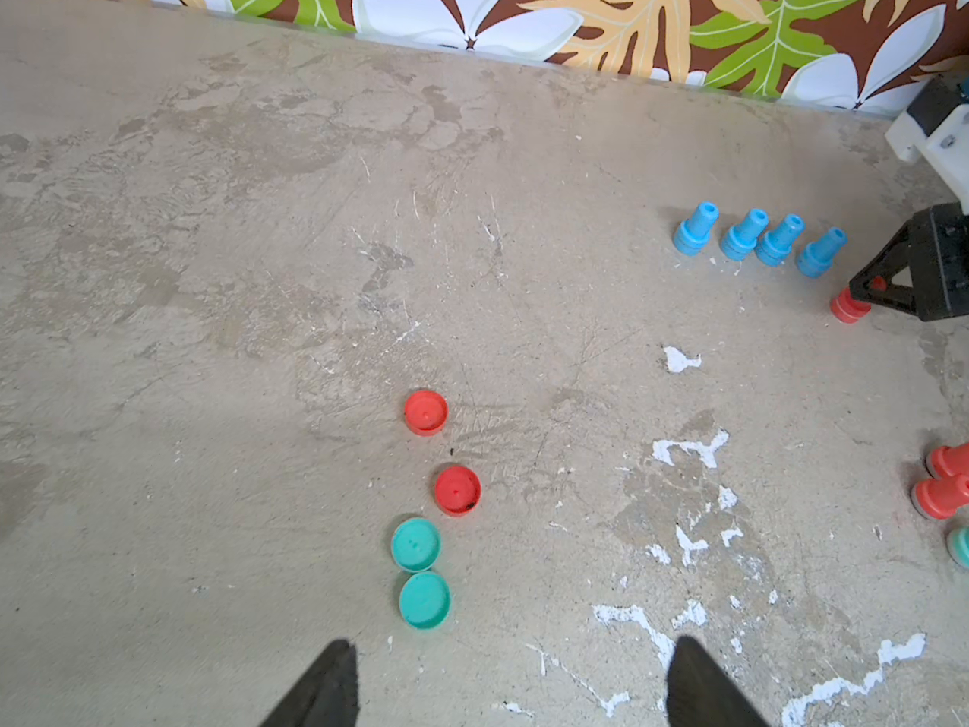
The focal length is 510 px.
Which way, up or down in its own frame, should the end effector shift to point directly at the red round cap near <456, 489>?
down
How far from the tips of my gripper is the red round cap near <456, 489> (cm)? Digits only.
20.2
